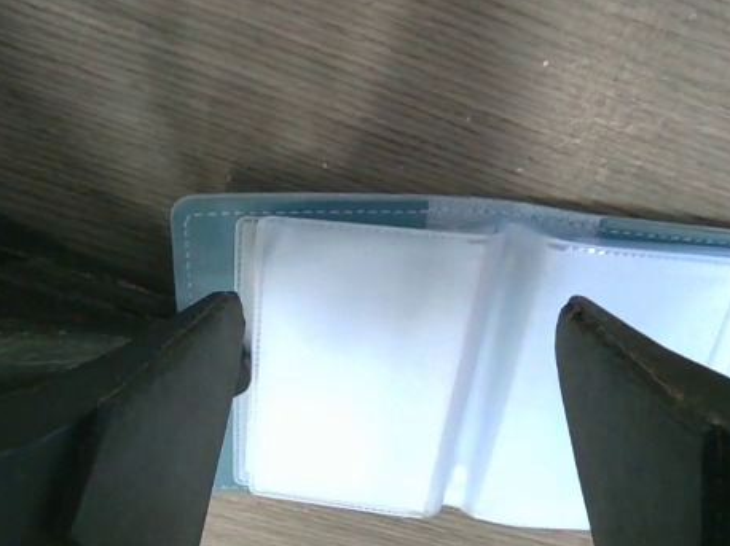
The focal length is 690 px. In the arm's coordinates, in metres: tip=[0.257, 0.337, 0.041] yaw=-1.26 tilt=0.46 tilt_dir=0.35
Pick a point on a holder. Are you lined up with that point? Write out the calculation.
Holder: at (506, 363)
Spot straight below the gripper: (396, 276)
Error right in the image ~ 0.028 m
Error up in the image ~ -0.027 m
Image right, in the arm's axes = (cos(yaw), sin(yaw)) = (cos(-1.26), sin(-1.26)) = (0.306, -0.952)
Image up, in the arm's axes = (-sin(yaw), cos(yaw)) = (0.952, 0.306)
Move = error right * image right + error up * image up = 0.028 * (0.306, -0.952) + (-0.027) * (0.952, 0.306) = (-0.017, -0.035) m
New position = tip + move = (0.257, 0.337) + (-0.017, -0.035) = (0.240, 0.302) m
Distance to move = sqrt((-0.017)**2 + (-0.035)**2) = 0.039 m
Lined up (within 0.02 m)? 0.039 >= 0.02, so no
